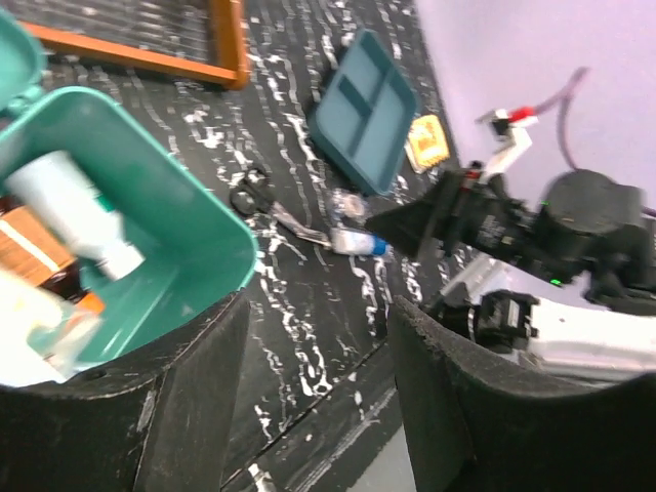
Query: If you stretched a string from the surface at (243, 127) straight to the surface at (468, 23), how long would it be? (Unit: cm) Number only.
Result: 54.1
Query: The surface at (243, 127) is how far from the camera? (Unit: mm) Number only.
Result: 444
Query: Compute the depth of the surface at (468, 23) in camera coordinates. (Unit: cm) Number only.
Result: 73.3
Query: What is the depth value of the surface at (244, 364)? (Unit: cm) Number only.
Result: 41.0
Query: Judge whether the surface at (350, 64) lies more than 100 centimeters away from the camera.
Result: no
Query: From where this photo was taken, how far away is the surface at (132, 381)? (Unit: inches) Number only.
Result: 2.7
